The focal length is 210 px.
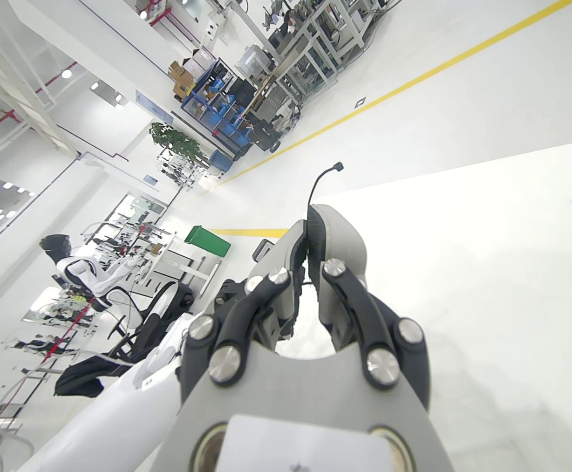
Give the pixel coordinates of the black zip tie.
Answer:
(315, 182)

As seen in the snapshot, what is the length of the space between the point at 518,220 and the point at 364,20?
4221mm

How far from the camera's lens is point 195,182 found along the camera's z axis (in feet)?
19.917

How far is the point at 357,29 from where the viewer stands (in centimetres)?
263.4

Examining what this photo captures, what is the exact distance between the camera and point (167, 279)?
326.0 cm

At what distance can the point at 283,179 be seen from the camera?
2.642 meters

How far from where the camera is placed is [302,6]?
277.3 cm

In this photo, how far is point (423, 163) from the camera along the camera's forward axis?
3.851ft

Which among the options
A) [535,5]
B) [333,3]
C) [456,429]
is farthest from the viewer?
[333,3]

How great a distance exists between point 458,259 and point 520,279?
0.203ft

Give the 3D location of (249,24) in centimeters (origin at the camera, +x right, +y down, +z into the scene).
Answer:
(-58.5, -343.4, 313.2)

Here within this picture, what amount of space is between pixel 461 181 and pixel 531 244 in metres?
0.137

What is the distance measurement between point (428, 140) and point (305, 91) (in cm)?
323.8

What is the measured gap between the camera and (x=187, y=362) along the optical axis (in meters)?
0.070

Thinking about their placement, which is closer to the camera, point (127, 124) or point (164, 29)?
point (164, 29)

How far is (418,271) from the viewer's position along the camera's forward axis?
0.301 m

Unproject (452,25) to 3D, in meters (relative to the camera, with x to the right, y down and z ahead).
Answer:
(1.474, -1.856, 1.529)

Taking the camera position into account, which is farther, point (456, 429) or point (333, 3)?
point (333, 3)
